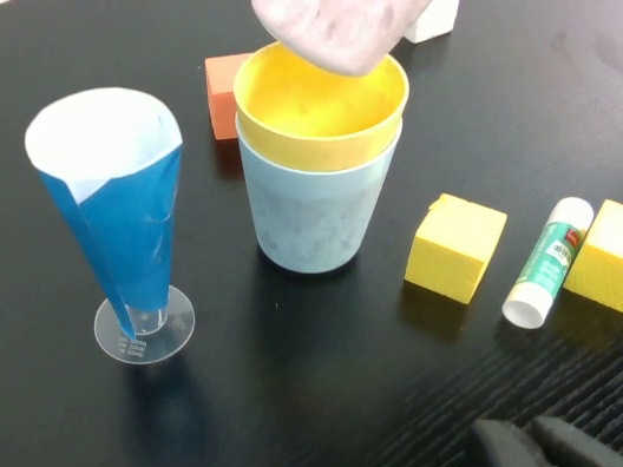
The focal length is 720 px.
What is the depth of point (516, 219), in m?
0.414
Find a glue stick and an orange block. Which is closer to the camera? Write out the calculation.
Glue stick: pixel (544, 261), depth ~ 36.9 cm
Orange block: pixel (218, 94), depth ~ 43.6 cm
Comparison: 36.9 < 43.6
Closer to the camera: glue stick
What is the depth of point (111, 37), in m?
0.546
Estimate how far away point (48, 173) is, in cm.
25.8
